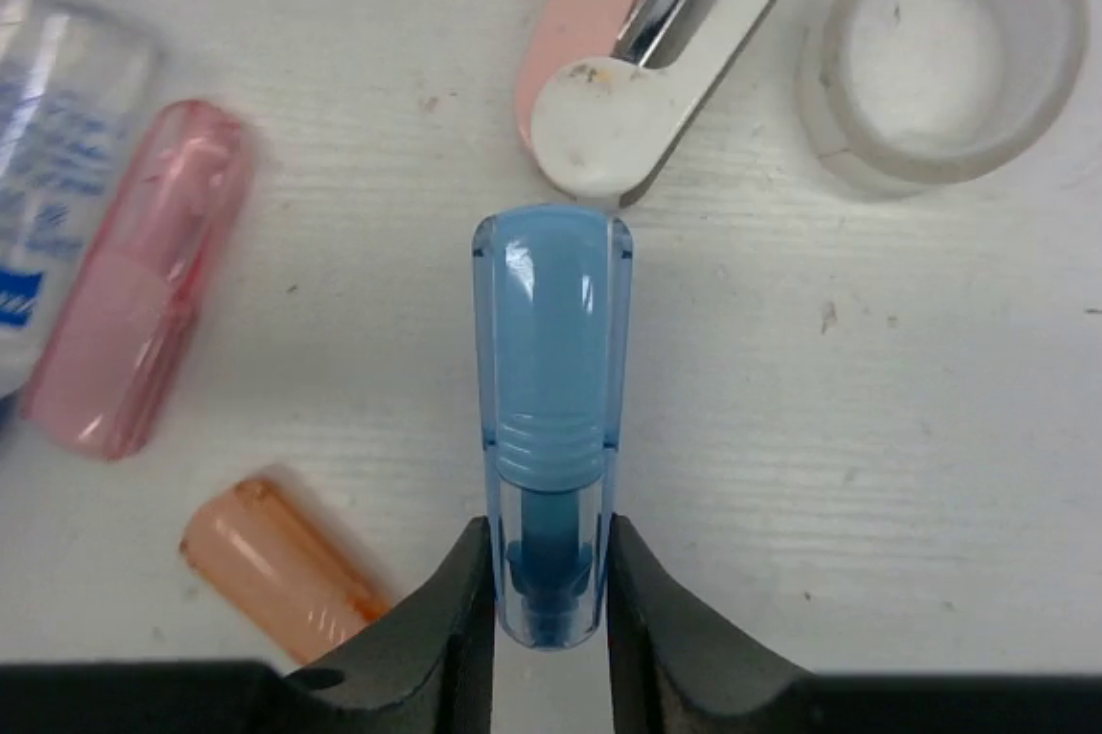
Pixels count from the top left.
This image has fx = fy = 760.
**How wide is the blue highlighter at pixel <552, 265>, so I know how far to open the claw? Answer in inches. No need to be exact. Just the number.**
1

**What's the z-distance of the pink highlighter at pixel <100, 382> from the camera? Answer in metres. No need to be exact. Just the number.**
0.17

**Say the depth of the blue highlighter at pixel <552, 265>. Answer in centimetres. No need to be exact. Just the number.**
12

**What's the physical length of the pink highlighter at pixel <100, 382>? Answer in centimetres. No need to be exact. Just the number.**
8

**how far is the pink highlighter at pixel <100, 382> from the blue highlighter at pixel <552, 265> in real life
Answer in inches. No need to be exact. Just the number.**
5

